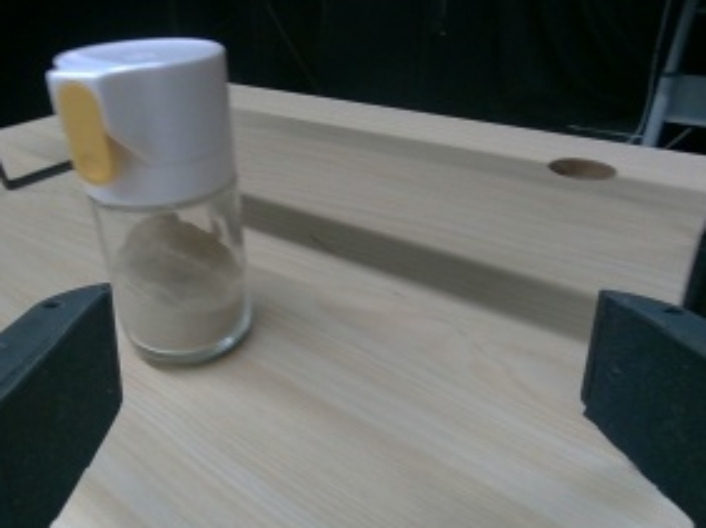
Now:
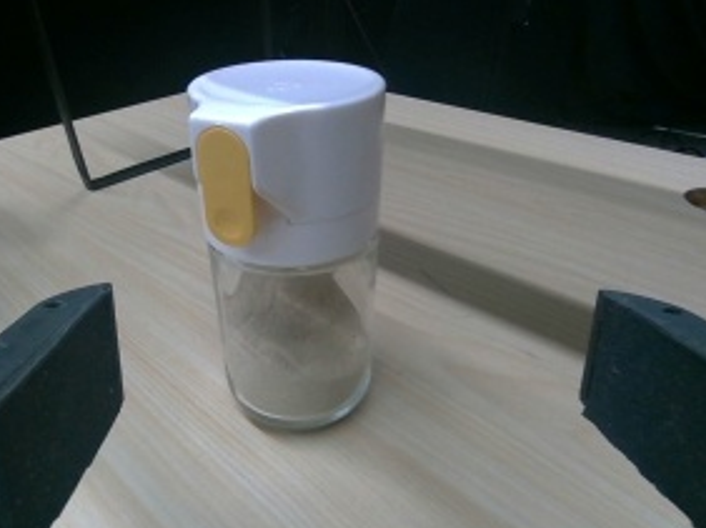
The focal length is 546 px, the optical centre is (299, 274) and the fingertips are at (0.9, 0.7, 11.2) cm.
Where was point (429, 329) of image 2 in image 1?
[311, 280]
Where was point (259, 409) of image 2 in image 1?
[146, 345]
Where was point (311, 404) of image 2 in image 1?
[194, 337]
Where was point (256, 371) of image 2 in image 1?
[140, 309]
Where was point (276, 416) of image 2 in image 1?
[163, 351]
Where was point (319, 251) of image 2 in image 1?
[176, 190]
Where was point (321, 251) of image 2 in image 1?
[179, 190]
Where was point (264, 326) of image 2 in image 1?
[149, 267]
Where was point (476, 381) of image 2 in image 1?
[348, 317]
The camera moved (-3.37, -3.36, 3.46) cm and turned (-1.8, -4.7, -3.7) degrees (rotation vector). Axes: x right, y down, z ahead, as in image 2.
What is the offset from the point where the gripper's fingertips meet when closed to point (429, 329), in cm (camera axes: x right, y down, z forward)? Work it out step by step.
Same point in image 1: (311, 280)
Lens distortion: small
With the camera's turn undone = (311, 280) rotated by (1.8, 4.7, 3.7) degrees = (356, 265)
Shift in x = 356 − 429 = -73 px
Pixels from centre = 356 − 299 = 57 px
Depth = (focal length × move right − pixels from centre × move ahead) ÷ shift = (546 × (-3.37) − 57 × 3.46) ÷ (-73) = (-1840.02 − 197.22) ÷ (-73) = -2037.24 ÷ (-73) = 27.9 cm
Right of the camera = (x − centre x) × depth ÷ focal length = (429 − 299) × 27.9 ÷ 546 = 6.6 cm
Down from the camera = (y − centre y) × depth ÷ focal length = (329 − 274) × 27.9 ÷ 546 = 2.8 cm
Offset = (right, down, depth) − fingertips = (6.6, 2.8, 27.9) − (0.9, 0.7, 11.2) = (5.7, 2.1, 16.7) cm
If I closed now, would that point be between the fingertips? no
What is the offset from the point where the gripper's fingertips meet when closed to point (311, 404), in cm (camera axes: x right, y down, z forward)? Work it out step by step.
Same point in image 1: (194, 337)
Lens distortion: small
With the camera's turn undone = (194, 337) rotated by (1.8, 4.7, 3.7) degrees = (237, 314)
Shift in y = 314 − 404 = -90 px
Pixels from centre = 314 − 274 = 40 px
Depth = (focal length × move down − pixels from centre × move ahead) ÷ shift = (546 × (-3.36) − 40 × 3.46) ÷ (-90) = (-1834.56 − 138.4) ÷ (-90) = -1972.96 ÷ (-90) = 21.9 cm
Right of the camera = (x − centre x) × depth ÷ focal length = (311 − 299) × 21.9 ÷ 546 = 0.5 cm
Down from the camera = (y − centre y) × depth ÷ focal length = (404 − 274) × 21.9 ÷ 546 = 5.2 cm
Offset = (right, down, depth) − fingertips = (0.5, 5.2, 21.9) − (0.9, 0.7, 11.2) = (-0.4, 4.5, 10.7) cm
If I closed now, would that point be between the fingertips? no
